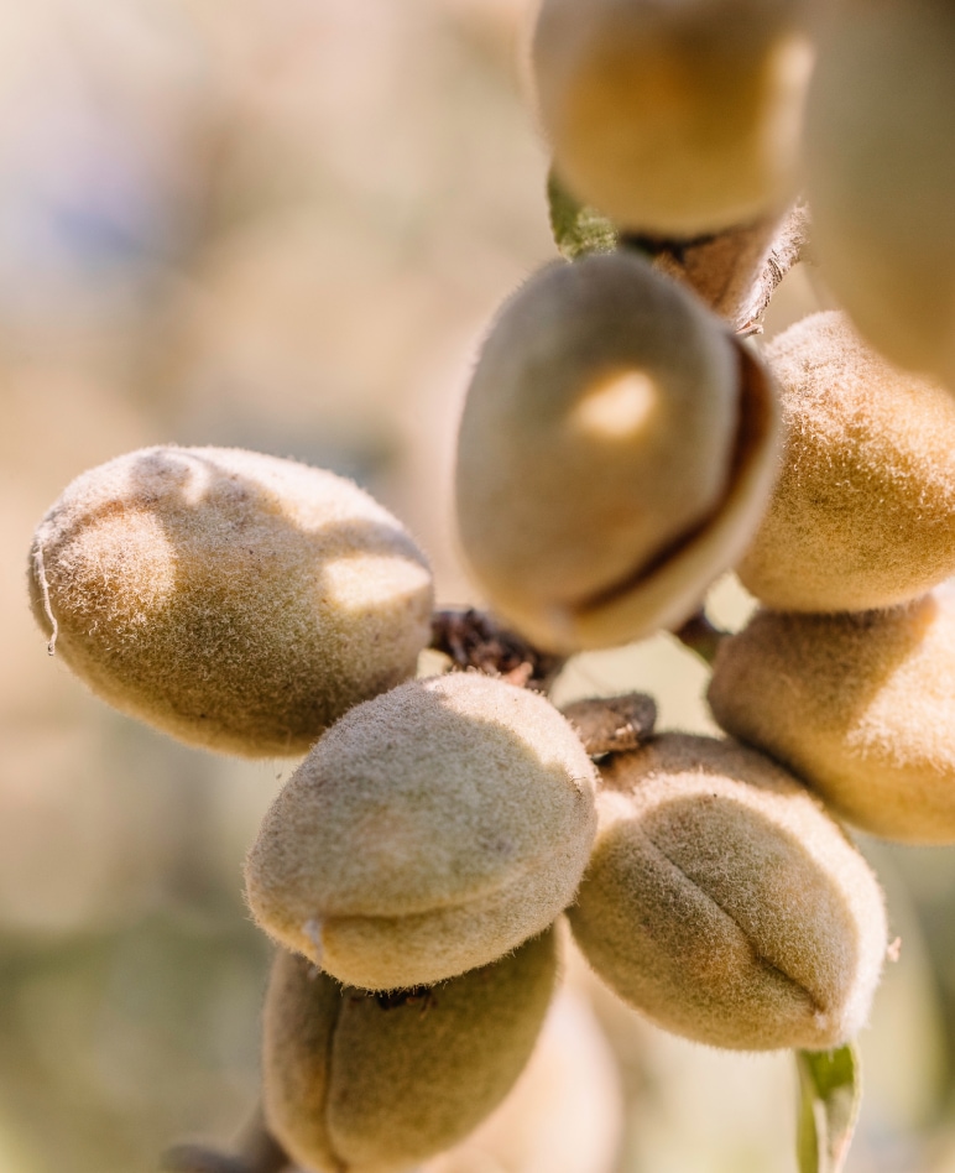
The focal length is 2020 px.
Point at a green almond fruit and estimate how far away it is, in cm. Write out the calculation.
Pixel: (230, 595)
Endpoints: (30, 558), (427, 632)
Apparent span = sqrt((427 - 30)**2 + (632 - 558)**2) = 404 px
True span ~ 3.7 cm
Depth = focal length * true span / apparent span = 2020 * 3.7 / 404 = 18.5 cm
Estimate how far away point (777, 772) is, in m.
0.194
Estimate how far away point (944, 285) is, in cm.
12.6
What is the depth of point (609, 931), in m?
0.184
